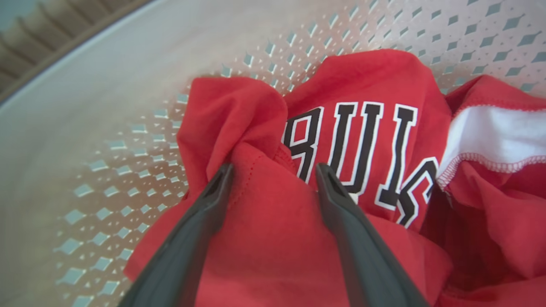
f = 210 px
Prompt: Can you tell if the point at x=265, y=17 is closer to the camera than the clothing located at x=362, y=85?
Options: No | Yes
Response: Yes

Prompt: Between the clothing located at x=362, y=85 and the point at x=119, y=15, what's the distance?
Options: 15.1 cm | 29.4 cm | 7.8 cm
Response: 15.1 cm

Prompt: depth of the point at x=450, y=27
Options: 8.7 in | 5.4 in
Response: 5.4 in

